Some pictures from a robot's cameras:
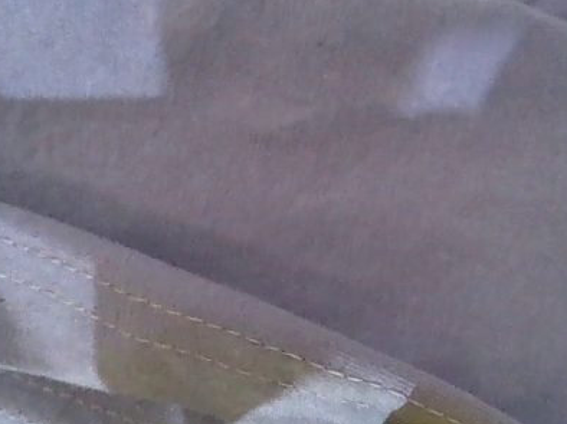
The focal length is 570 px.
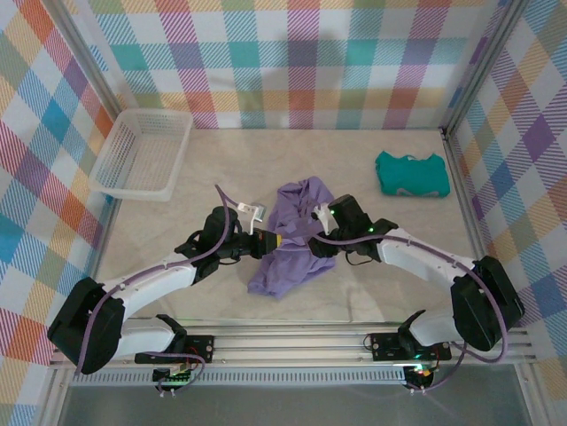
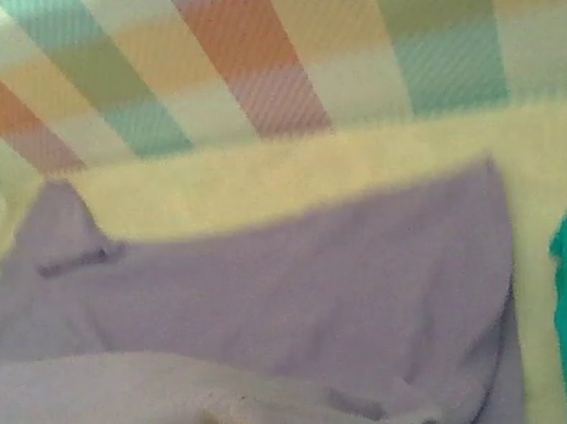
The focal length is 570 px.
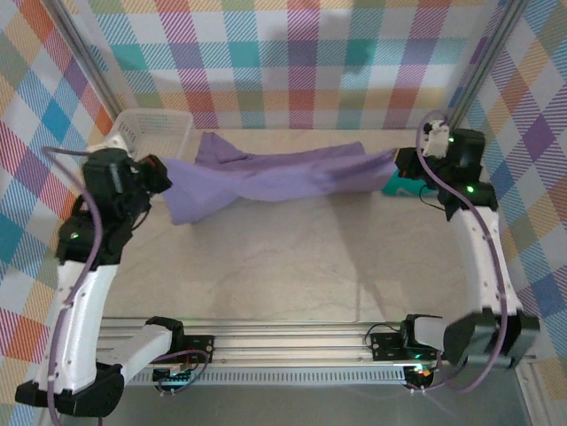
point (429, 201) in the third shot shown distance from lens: 490 mm.
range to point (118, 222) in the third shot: 656 mm.
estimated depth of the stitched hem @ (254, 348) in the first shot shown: 84 mm.
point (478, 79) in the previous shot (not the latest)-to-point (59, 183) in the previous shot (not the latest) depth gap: 229 mm.
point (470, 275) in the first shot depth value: 90 mm.
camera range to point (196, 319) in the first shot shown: 85 mm.
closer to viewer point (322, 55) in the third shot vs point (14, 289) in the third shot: Point (322, 55) in the third shot.
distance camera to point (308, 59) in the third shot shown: 545 mm.
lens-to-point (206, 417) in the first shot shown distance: 93 mm.
